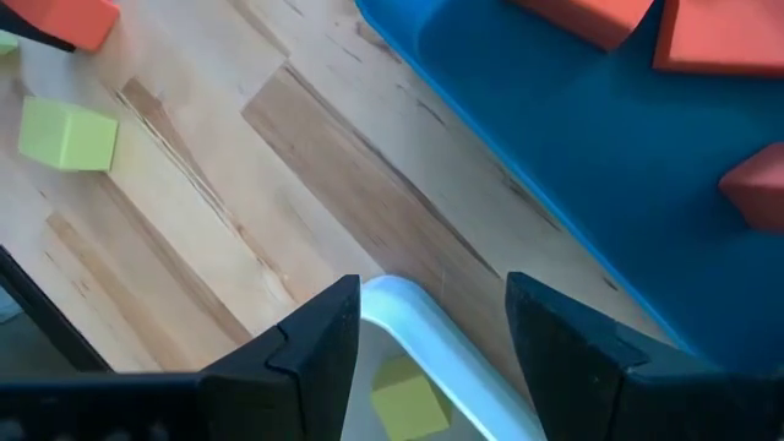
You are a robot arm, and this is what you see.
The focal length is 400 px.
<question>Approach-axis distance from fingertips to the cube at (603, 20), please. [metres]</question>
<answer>0.079</answer>
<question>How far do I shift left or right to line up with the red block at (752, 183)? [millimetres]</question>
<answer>134 to the right</answer>
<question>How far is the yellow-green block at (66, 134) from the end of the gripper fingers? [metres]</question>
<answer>0.220</answer>
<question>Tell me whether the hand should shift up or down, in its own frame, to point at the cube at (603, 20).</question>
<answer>up</answer>
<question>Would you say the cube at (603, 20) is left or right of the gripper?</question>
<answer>right</answer>
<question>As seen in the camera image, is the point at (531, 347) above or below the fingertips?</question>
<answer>below</answer>
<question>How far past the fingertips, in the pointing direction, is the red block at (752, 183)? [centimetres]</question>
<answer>6.2</answer>
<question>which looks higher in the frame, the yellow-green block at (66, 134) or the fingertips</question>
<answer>the yellow-green block at (66, 134)</answer>
